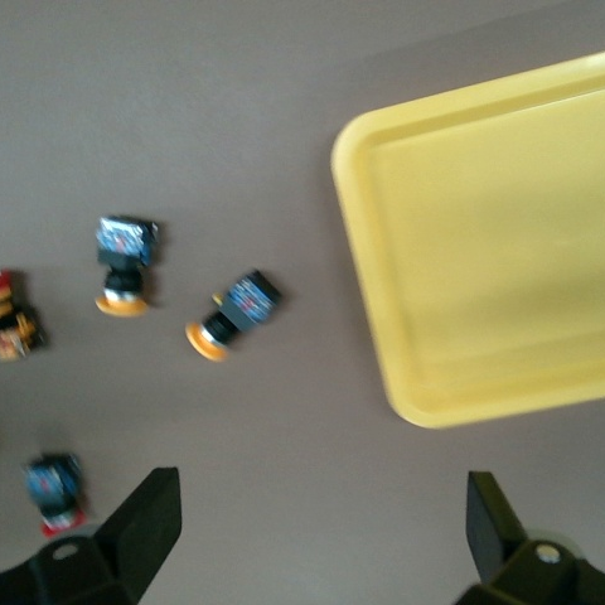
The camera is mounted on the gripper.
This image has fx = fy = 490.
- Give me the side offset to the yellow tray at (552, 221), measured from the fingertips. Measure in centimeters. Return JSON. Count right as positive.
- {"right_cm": 16.7}
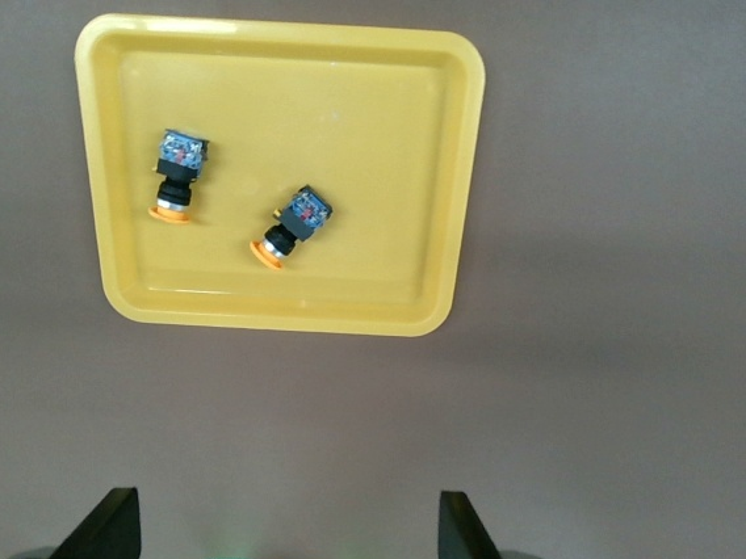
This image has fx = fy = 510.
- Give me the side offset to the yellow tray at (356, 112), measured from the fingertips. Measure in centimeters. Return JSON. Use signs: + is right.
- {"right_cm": 3.8}
